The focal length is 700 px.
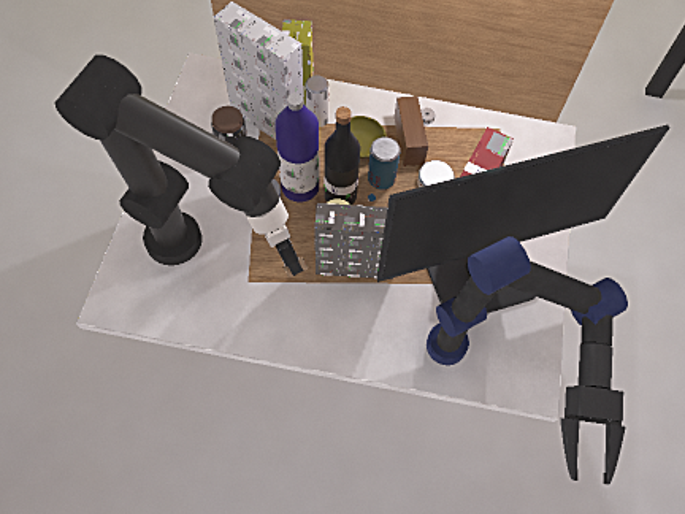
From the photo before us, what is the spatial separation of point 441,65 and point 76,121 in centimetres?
111.4

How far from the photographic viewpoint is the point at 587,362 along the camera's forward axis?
111.8 cm

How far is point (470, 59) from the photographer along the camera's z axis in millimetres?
1890

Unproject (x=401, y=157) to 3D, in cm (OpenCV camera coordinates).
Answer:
(14.4, -23.8, 166.1)

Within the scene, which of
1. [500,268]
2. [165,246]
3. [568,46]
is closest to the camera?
[500,268]

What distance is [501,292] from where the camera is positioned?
1500 millimetres

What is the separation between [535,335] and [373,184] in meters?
0.498

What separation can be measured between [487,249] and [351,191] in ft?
1.823

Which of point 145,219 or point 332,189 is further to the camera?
point 332,189

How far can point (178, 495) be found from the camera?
2179 millimetres

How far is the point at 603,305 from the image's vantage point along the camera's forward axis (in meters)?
1.126

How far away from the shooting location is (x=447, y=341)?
53.75 inches

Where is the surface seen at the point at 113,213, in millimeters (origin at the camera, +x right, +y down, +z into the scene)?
(-838, -161, 2615)

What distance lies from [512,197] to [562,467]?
4.446ft

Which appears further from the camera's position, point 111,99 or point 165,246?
point 165,246

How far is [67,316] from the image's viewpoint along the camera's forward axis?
243.3 centimetres

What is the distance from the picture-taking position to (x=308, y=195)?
5.205ft
